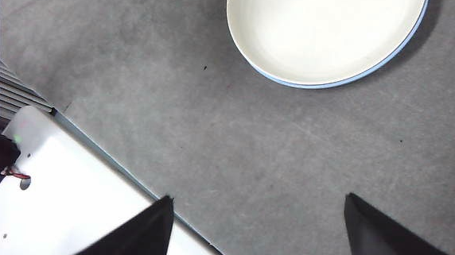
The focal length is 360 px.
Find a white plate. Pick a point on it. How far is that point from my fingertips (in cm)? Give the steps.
Where the fingertips would meet: pixel (261, 206), depth ≈ 12.3 cm
White plate: pixel (325, 4), depth ≈ 38.8 cm
Ahead = object depth − fingertip depth = 38.8 − 12.3 = 26.5 cm
Right of the fingertips ≈ 7.2 cm
Down from the fingertips ≈ -15.5 cm
Straight-line distance = √(ahead² + right² + down²) = √(26.5² + 7.2² + (-15.5)²) = 31.5 cm
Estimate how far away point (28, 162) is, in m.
0.48
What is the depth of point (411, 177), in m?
0.31
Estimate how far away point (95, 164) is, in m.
0.44
